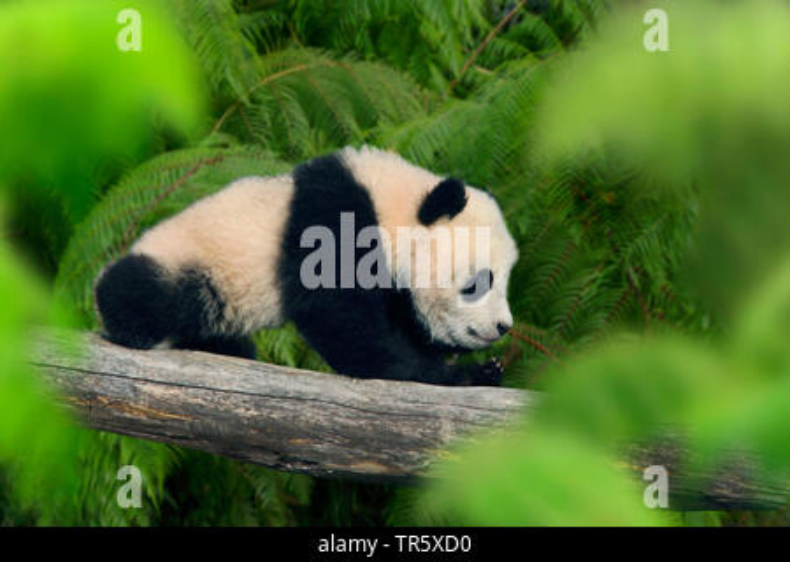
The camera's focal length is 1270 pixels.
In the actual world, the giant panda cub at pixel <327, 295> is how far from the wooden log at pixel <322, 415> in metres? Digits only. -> 0.22
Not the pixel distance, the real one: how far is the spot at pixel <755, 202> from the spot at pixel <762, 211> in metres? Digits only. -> 0.03
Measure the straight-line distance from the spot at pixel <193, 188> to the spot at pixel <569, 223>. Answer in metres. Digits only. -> 0.83
